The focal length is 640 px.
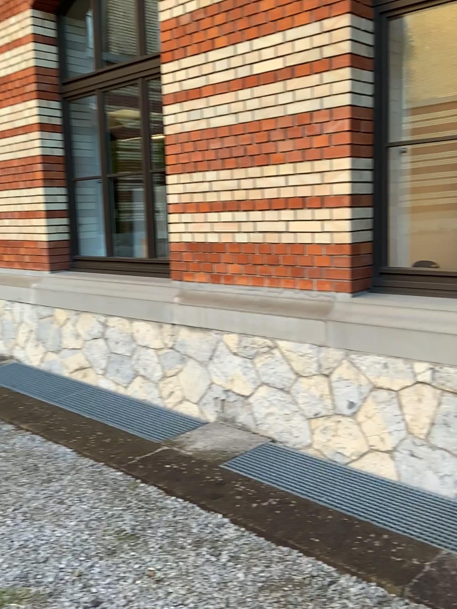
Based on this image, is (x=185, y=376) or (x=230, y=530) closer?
(x=230, y=530)

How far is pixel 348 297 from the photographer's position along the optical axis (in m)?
3.68

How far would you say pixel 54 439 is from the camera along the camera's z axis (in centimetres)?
423

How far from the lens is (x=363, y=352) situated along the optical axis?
3591 millimetres

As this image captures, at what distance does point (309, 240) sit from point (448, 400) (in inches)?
48.6

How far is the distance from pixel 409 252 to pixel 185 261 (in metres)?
1.56

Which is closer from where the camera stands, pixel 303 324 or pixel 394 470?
pixel 394 470

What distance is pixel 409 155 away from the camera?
163 inches

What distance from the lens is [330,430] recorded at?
3832 millimetres

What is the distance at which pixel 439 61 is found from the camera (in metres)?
3.95

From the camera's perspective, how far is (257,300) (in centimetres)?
416

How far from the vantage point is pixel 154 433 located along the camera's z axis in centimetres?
427

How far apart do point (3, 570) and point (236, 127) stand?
2.86m

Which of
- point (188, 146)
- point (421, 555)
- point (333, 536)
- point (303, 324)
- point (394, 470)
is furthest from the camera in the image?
point (188, 146)

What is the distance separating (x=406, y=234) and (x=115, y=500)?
2430 millimetres

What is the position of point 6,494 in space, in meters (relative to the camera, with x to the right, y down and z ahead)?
(-1.19, 1.02, 3.46)

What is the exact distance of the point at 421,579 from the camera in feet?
8.53

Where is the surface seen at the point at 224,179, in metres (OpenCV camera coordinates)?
(-0.03, -0.84, 4.28)

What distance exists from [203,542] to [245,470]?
758 millimetres

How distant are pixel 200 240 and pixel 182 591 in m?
2.50

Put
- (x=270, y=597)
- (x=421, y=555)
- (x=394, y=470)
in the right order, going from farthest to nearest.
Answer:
(x=394, y=470) → (x=421, y=555) → (x=270, y=597)

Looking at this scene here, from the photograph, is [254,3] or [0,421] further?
[0,421]

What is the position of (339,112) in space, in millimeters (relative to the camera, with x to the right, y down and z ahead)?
(634, -1093, 3629)
